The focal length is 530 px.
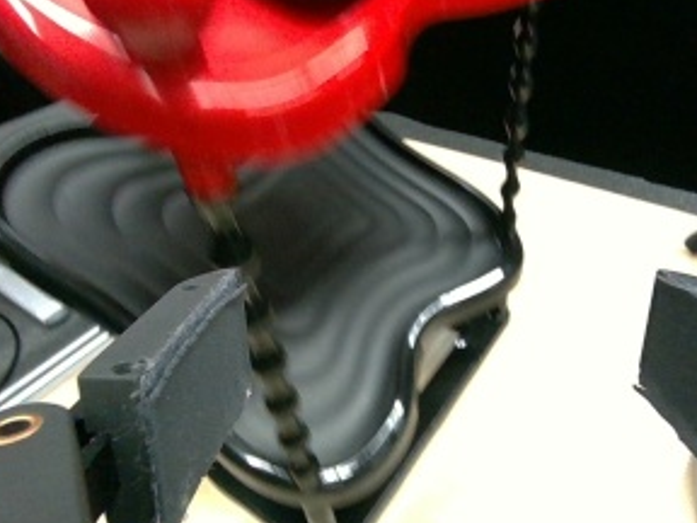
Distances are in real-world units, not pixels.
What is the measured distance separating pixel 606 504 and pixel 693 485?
0.217 feet

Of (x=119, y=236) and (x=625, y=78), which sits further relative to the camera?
(x=625, y=78)

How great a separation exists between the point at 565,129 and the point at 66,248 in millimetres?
1489

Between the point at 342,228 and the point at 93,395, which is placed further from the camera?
the point at 342,228

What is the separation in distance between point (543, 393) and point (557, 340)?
61mm

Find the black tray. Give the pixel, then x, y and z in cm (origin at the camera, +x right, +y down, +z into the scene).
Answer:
(371, 289), at (1.7, 2.0, 37.0)

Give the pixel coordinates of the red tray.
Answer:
(286, 56)

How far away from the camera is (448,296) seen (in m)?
0.364

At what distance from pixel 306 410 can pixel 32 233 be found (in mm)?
197

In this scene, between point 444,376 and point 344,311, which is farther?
point 444,376

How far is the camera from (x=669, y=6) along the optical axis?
1.176 meters

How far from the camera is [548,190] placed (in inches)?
24.82

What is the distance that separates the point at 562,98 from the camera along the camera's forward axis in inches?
57.60

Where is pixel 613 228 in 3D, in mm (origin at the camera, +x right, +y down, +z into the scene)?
(299, -37, 564)

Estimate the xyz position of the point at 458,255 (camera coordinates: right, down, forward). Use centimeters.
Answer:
(8.5, -0.5, 39.7)

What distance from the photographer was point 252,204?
0.395 m

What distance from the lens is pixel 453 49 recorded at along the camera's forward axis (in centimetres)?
158.2

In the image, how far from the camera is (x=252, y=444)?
0.946 feet

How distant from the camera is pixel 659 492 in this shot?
1.143 ft
